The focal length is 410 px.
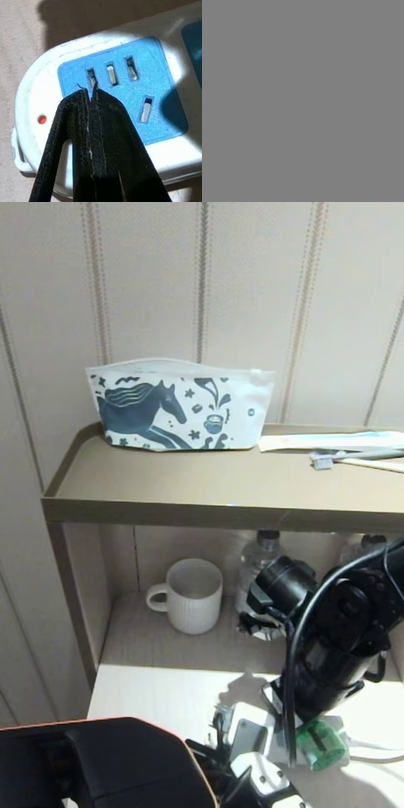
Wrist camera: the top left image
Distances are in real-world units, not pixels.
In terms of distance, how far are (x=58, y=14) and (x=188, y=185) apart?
9.3 centimetres

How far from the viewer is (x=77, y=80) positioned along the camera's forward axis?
0.131m

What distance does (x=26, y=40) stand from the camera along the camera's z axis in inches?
7.22

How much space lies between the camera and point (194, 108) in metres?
0.125

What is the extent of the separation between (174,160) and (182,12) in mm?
47

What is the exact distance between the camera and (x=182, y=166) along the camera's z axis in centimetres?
12.1

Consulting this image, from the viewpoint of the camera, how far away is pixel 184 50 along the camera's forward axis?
5.12 inches

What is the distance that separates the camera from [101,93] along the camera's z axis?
0.120 m

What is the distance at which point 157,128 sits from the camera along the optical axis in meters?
0.124

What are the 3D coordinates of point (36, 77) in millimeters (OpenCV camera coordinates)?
(-22, -8, 135)

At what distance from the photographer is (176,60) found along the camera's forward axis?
0.425 feet

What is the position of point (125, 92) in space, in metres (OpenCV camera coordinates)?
(0.007, -0.003, 0.128)

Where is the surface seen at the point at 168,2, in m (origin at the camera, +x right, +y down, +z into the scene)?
(0.028, -0.043, 0.185)

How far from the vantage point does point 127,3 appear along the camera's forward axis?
0.612ft

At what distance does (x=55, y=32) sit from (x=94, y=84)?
0.208ft

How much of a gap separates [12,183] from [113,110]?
0.228 ft

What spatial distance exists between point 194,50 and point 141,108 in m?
0.024
